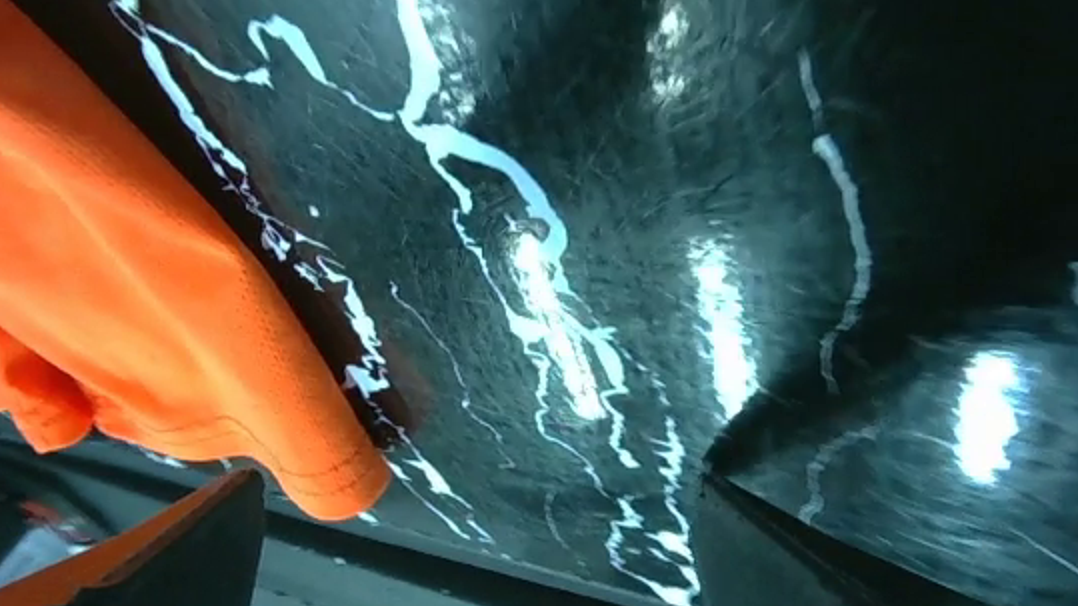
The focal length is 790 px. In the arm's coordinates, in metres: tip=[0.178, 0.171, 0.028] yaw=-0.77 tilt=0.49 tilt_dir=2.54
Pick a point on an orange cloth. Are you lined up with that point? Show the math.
Orange cloth: at (9, 215)
Going straight down, the gripper lands at: (522, 406)
Gap right in the image ≈ -0.121 m
Gap up in the image ≈ 0.015 m
Image right, in the arm's axes = (cos(yaw), sin(yaw)) = (cos(-0.77), sin(-0.77)) = (0.718, -0.696)
Image up, in the arm's axes = (-sin(yaw), cos(yaw)) = (0.696, 0.718)
Move = gap right × image right + gap up × image up = -0.121 × (0.718, -0.696) + 0.015 × (0.696, 0.718) = (-0.076, 0.095) m
Goal = tip + move = (0.178, 0.171) + (-0.076, 0.095) = (0.102, 0.266) m
Length of the move = √((-0.076)² + 0.095²) = 0.122 m
Lined up (within 0.02 m)? 0.122 ≥ 0.02, so no
